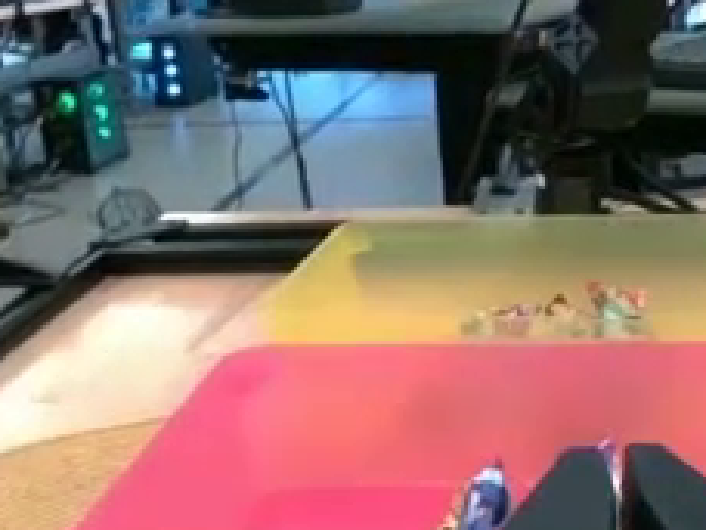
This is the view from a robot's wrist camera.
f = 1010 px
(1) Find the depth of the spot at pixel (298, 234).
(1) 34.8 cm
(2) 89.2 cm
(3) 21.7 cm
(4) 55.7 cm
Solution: 2
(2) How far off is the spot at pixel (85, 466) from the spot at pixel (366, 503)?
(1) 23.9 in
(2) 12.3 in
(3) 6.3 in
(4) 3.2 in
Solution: 3
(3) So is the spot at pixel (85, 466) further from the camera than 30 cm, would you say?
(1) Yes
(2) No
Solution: 1
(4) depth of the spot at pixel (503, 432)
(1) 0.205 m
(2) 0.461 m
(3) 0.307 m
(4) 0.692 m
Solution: 2
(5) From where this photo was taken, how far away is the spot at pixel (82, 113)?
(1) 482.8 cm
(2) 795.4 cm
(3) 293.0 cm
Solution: 1
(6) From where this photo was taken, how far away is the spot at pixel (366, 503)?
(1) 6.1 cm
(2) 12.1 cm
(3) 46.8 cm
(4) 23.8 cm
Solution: 3
